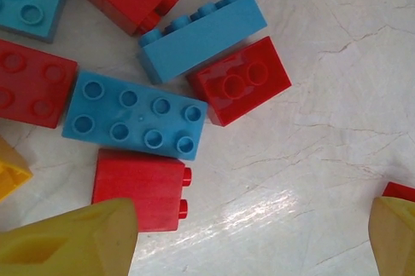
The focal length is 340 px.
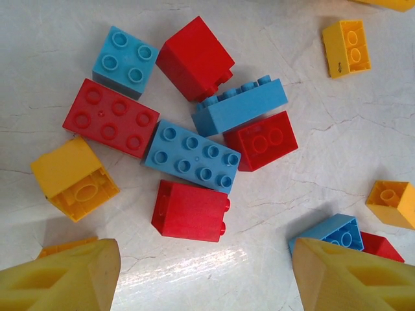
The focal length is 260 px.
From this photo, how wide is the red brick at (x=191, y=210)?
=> 3.2 centimeters.
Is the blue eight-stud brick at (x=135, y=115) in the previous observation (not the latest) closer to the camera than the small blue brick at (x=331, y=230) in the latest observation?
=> Yes.
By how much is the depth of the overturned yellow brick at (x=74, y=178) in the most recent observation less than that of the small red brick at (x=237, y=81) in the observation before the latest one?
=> 5.1 centimeters.
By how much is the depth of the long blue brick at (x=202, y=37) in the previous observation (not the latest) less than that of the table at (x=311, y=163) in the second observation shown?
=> 7.3 centimeters.
